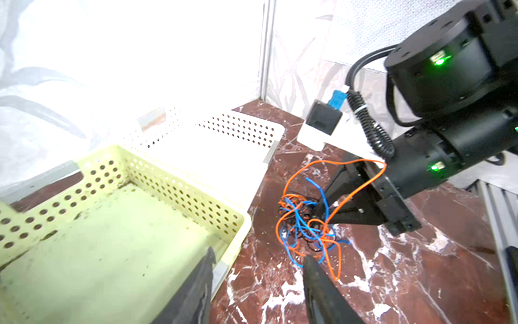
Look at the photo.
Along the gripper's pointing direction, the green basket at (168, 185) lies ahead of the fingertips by 198 mm.
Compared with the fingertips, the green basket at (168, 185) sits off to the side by 149 mm to the left.
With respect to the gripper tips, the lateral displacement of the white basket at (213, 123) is 116 mm to the left.
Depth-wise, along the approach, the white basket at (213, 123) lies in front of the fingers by 426 mm.
